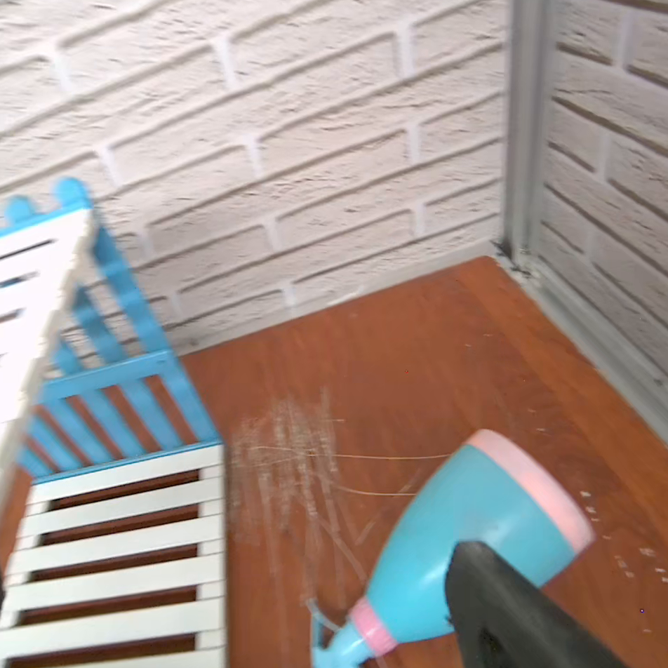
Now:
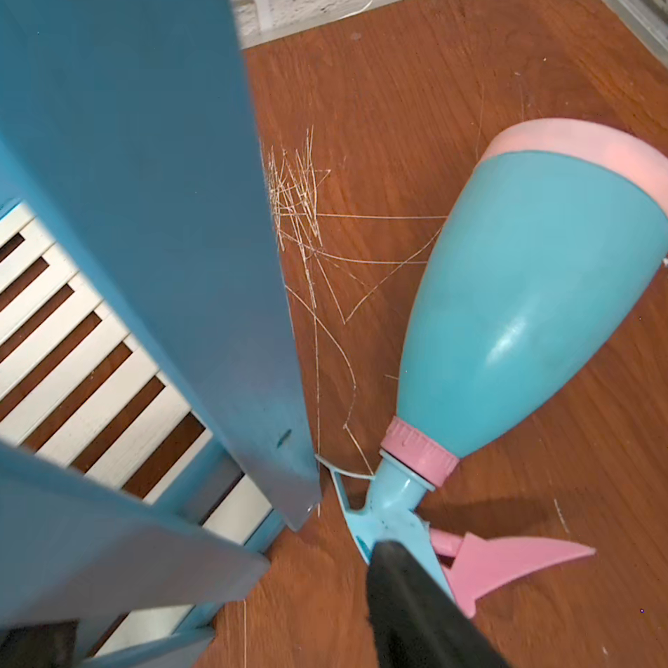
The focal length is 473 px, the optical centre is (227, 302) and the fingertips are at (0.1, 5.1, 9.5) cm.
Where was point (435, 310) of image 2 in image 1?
[403, 538]
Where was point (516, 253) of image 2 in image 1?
[455, 519]
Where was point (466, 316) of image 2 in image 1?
[417, 550]
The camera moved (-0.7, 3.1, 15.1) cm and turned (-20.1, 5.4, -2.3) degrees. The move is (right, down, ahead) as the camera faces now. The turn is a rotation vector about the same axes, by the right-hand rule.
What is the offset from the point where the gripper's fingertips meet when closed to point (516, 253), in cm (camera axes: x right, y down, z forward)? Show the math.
In image 1: (455, 519)
Lens distortion: small
Without the rotation = (455, 519) rotated by (20.1, -5.4, 2.3) degrees = (380, 342)
Disparity in x = 380 - 516 = -136 px
Pixels from centre = 380 - 227 = 153 px
Depth = (focal length * move right - pixels from centre * move ahead) / disparity = (473 * (-0.7) - 153 * 15.1) / (-136) = (-331.1 - 2310.3) / (-136) = -2641.4 / (-136) = 19.4 cm
Right of the camera = (x - centre x) * depth / focal length = (516 - 227) * 19.4 / 473 = 11.9 cm
Down from the camera = (y - centre y) * depth / focal length = (253 - 302) * 19.4 / 473 = -2.0 cm
Offset = (right, down, depth) - fingertips = (11.9, -2.0, 19.4) - (0.1, 5.1, 9.5) = (11.8, -7.1, 9.9) cm
Is that point where the fingertips would close? no
